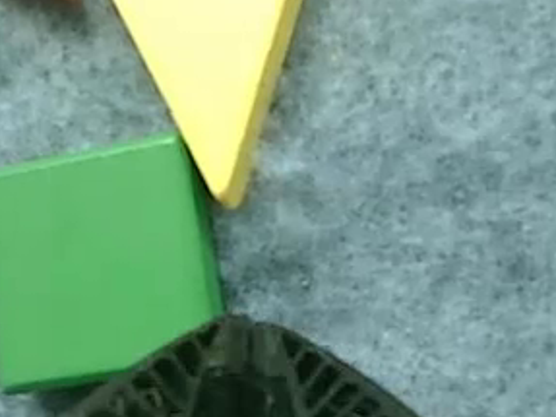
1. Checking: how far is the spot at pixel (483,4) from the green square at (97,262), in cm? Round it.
7 cm
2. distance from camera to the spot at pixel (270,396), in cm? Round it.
11 cm
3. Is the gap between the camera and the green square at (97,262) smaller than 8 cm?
No
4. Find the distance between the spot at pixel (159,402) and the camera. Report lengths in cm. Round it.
11 cm
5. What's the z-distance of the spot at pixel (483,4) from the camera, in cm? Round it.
13 cm
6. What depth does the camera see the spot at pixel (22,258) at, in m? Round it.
0.14 m
